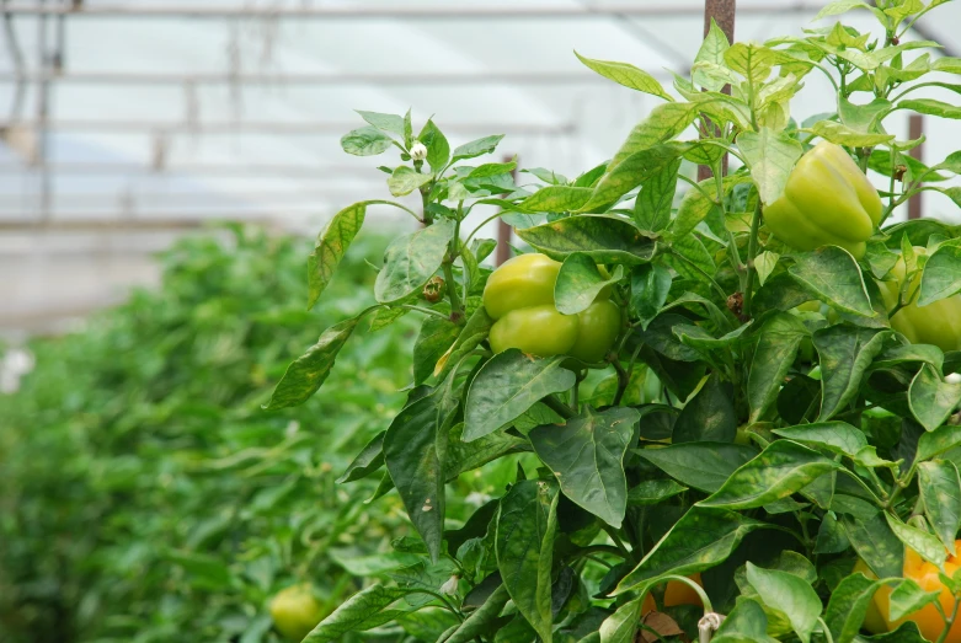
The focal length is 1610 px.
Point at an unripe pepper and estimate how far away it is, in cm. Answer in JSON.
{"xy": [542, 316], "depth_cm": 108.8}
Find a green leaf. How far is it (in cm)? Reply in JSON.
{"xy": [422, 462], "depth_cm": 111.1}
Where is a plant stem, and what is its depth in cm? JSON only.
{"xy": [751, 258], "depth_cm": 111.3}
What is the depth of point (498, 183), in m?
1.19
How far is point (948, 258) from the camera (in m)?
1.06
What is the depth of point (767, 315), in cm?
108.6
